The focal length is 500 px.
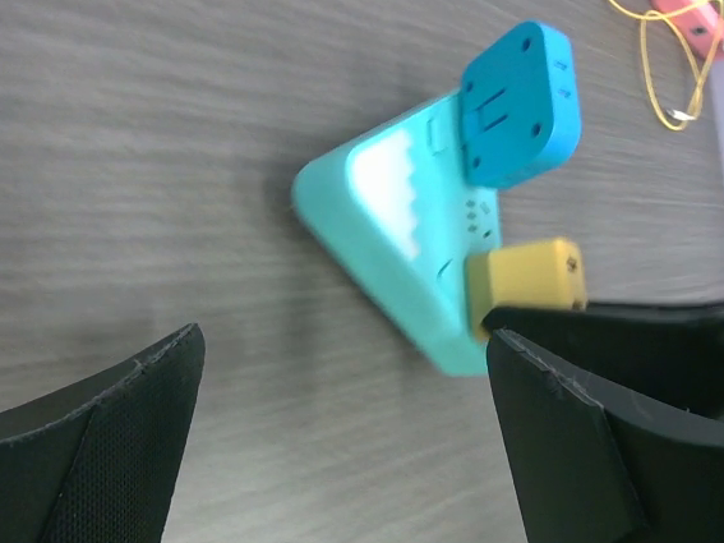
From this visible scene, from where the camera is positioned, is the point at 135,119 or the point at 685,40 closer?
the point at 135,119

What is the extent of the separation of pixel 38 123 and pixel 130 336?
81 mm

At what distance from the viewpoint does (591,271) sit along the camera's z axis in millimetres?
370

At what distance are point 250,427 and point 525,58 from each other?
193 millimetres

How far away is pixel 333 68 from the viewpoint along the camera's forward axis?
0.254 metres

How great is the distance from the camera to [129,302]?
0.184 metres

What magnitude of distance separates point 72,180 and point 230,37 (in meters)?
0.095

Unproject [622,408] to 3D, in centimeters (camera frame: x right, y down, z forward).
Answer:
(4.6, 2.4, 8.7)

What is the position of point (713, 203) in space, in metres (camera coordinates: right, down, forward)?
(0.372, -0.072, 0.527)

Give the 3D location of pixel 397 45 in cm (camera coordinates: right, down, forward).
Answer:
(2.0, -12.7, 28.2)

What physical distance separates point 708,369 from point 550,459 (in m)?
0.088

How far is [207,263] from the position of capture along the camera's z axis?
0.666 ft

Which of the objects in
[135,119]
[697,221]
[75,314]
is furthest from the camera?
[697,221]

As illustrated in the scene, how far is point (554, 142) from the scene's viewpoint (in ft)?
0.663

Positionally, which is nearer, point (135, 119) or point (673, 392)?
point (673, 392)

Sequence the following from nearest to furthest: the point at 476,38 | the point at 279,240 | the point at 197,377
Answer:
1. the point at 197,377
2. the point at 279,240
3. the point at 476,38

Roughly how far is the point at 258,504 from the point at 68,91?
17.4cm

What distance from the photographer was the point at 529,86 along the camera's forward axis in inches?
8.28

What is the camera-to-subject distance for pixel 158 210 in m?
0.195

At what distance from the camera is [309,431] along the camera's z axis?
22.0 centimetres

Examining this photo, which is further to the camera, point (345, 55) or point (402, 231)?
point (345, 55)

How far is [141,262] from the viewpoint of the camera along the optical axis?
18.8 centimetres

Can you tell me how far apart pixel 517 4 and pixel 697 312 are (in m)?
0.283
